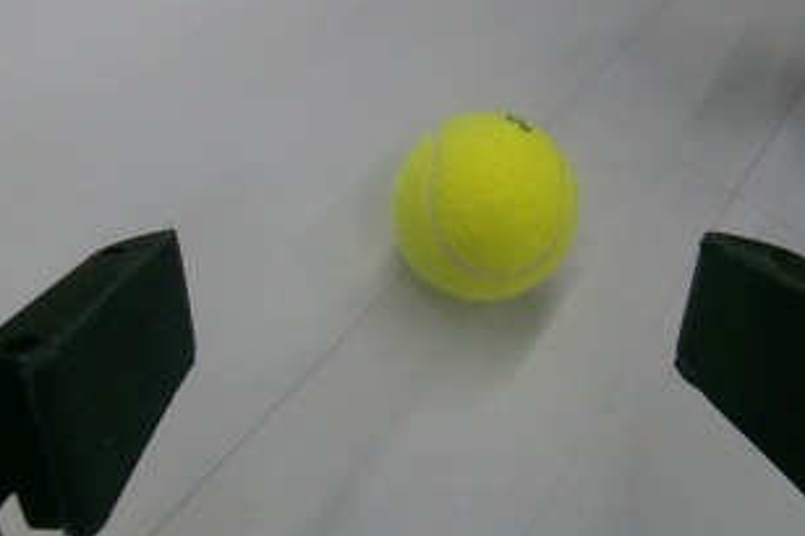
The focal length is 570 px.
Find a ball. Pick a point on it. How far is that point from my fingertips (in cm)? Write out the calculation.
Where the fingertips would meet: pixel (425, 284), depth ~ 10.8 cm
Ball: pixel (487, 205), depth ~ 17.7 cm
Forward = object depth - fingertip depth = 17.7 - 10.8 = 6.9 cm
Right of the fingertips ~ 2.3 cm
Down from the fingertips ~ -2.8 cm
Straight-line distance = sqrt(forward**2 + right**2 + down**2) = sqrt(6.9**2 + 2.3**2 + (-2.8)**2) = 7.8 cm
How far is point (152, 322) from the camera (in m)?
0.085
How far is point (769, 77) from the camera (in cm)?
32.7
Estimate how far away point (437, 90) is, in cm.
28.6
